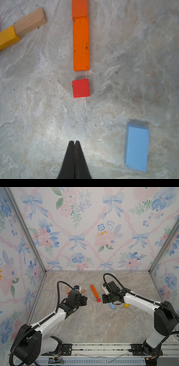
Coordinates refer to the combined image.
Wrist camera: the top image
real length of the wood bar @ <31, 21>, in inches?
3.1 inches

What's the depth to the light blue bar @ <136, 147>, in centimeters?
16.0 centimeters

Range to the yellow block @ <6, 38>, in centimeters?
23.0 centimeters

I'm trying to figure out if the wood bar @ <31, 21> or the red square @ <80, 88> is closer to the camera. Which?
the red square

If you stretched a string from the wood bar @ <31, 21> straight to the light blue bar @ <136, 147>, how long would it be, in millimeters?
301 millimeters

